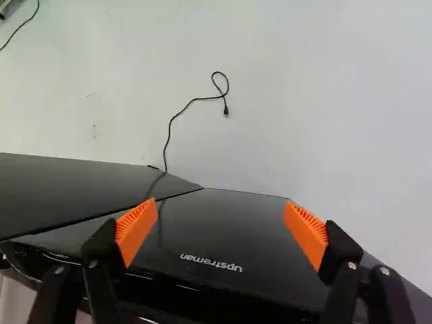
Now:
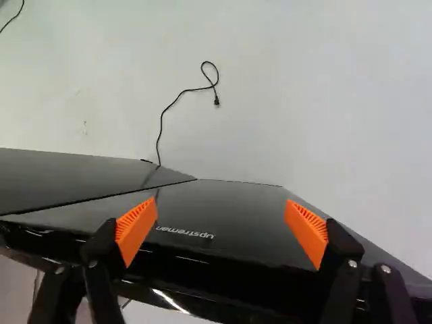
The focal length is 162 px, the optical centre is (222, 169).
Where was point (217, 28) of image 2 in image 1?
[228, 39]
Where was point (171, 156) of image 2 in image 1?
[178, 164]
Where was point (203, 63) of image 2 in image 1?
[214, 73]
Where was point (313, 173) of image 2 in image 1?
[322, 187]
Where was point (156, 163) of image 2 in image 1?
[163, 170]
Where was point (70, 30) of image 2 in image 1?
[83, 36]
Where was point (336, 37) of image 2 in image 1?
[347, 51]
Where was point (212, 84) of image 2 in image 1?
[222, 93]
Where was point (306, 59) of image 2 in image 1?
[317, 72]
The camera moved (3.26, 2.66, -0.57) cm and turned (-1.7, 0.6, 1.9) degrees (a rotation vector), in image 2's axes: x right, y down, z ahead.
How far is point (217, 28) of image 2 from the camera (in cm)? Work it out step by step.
Same point in image 1: (228, 39)
Lens distortion: small
Without the rotation = (228, 39) rotated by (1.7, -0.6, -1.9) degrees = (222, 31)
Parallax in x = 222 - 217 = 5 px, too small to triangulate
Estimated depth ~ 96.4 cm
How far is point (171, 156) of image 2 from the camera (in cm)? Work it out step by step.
Same point in image 1: (178, 164)
Lens distortion: small
Without the rotation = (178, 164) rotated by (1.7, -0.6, -1.9) degrees = (176, 161)
Parallax in x = 176 - 171 = 5 px, too small to triangulate
Estimated depth ~ 101.9 cm
